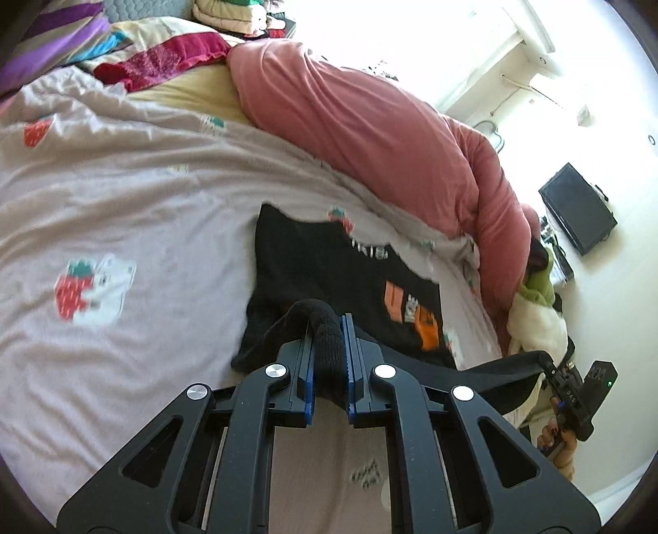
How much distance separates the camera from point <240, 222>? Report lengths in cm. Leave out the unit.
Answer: 33.6
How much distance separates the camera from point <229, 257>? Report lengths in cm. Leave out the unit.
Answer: 29.4
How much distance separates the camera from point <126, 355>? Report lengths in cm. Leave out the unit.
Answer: 16.0
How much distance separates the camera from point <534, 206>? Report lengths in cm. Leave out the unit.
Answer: 180.5
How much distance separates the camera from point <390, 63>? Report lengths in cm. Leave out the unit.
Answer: 217.0
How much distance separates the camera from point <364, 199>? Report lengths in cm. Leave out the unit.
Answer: 56.6
